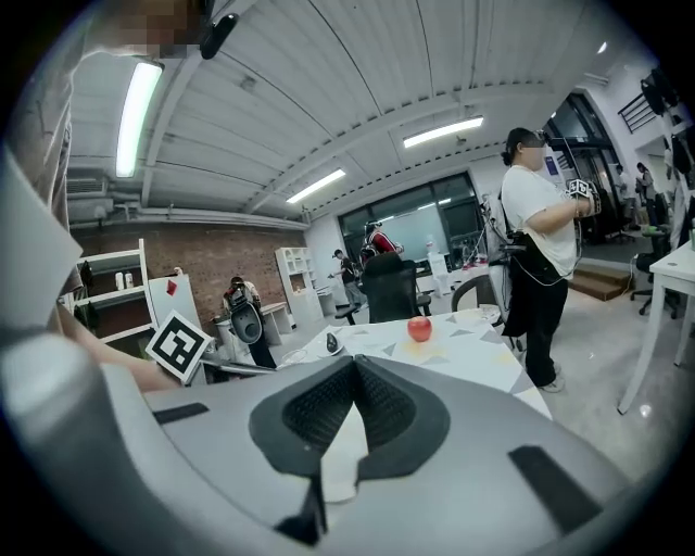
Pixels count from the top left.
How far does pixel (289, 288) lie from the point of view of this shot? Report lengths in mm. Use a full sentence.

The estimated depth of pixel (289, 288) from the camera is 3642 mm.

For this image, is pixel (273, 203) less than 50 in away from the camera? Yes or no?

no

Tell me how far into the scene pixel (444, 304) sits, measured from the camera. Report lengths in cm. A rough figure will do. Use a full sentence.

Pixel (444, 304) is at a depth of 260 cm.

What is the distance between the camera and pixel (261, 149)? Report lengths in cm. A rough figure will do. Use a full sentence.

Measured from the camera, pixel (261, 149) is 176 cm away.

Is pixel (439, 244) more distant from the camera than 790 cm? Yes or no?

no

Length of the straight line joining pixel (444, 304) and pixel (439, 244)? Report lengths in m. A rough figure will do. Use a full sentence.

The distance from pixel (444, 304) to pixel (439, 244) is 1.66 m.

